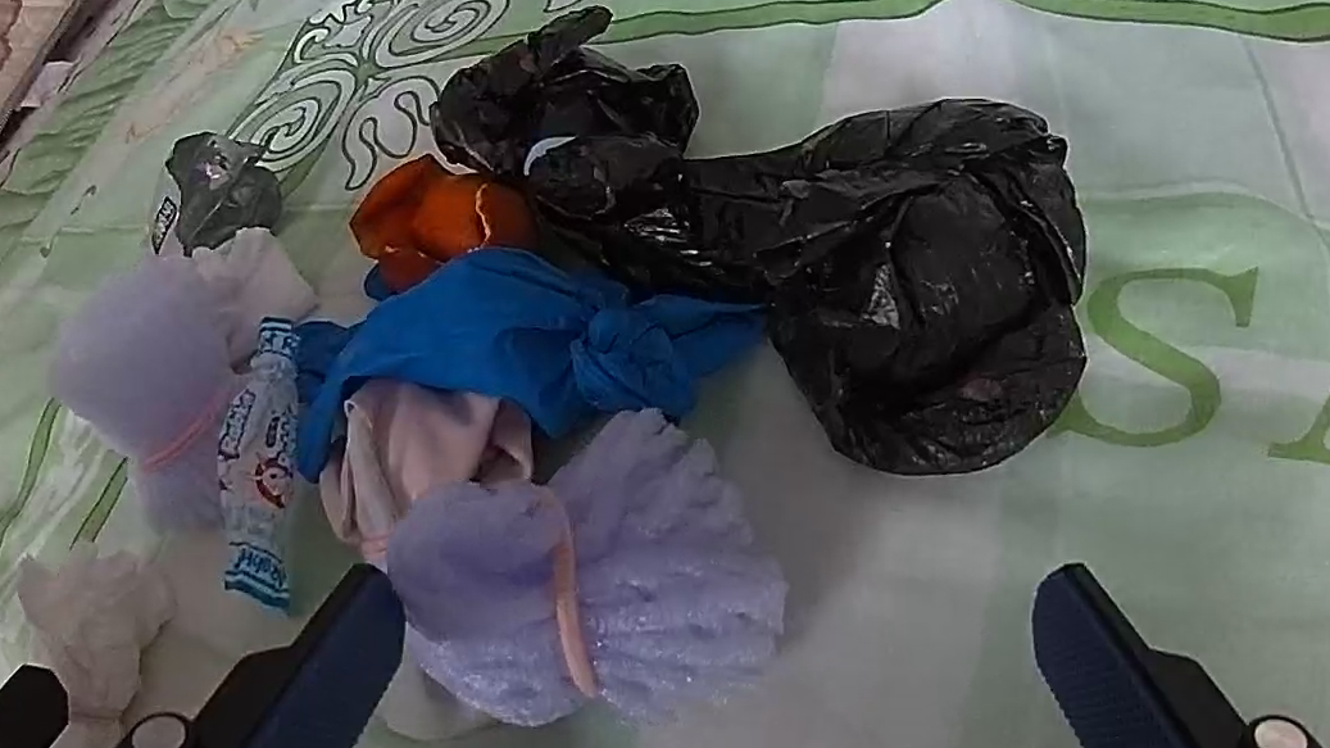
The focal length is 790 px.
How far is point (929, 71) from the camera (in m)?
0.230
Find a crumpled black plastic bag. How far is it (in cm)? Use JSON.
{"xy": [909, 311], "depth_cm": 13.5}
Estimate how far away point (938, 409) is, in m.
0.147
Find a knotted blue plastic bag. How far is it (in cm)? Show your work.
Location: (525, 349)
Edges: (506, 248), (536, 429)
Apparent size = √((536 - 506)² + (429 - 248)²) = 183 px
Physical size ≈ 4.1 cm
Distance = focal length × physical size / apparent size = 790 × 4.1 / 183 = 17.7 cm
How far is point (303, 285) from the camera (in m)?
0.249
